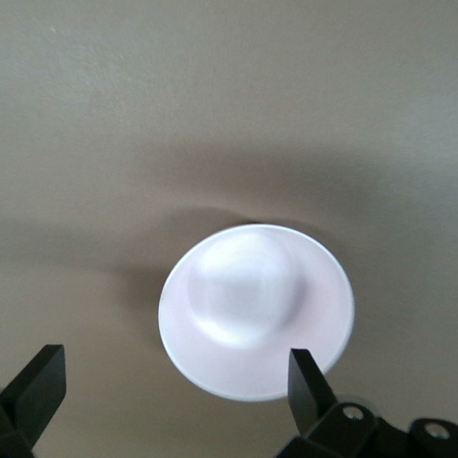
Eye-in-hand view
- How close are the fingertips to the white bowl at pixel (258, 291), distance-wise (cm)?
- around 12.0 cm
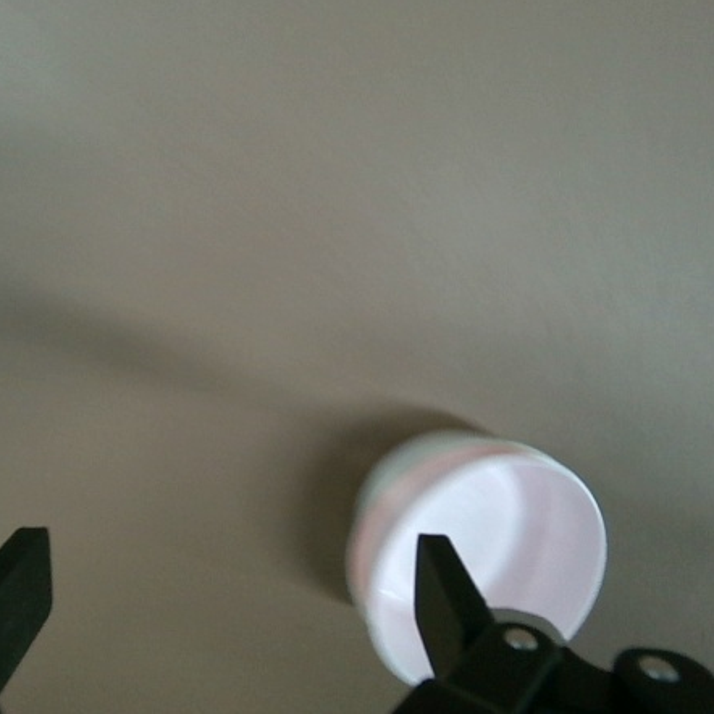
- How close are the fingertips to the white bowl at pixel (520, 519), distance-wise (cm)?
- around 19.9 cm
